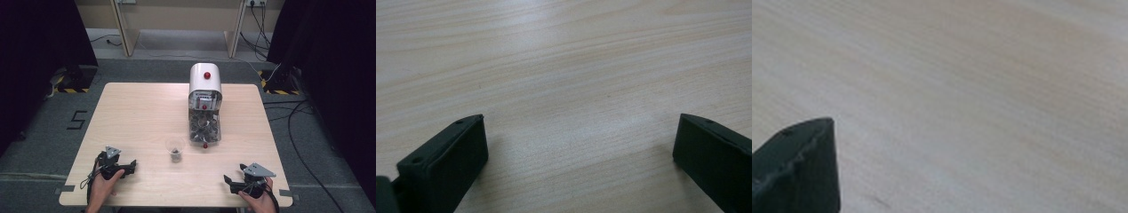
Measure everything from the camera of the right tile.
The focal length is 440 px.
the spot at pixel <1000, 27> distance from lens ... 16.9 cm
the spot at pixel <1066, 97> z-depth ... 14.4 cm
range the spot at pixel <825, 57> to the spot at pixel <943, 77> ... 4.8 cm
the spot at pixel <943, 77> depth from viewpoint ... 15.6 cm
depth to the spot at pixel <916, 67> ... 16.0 cm
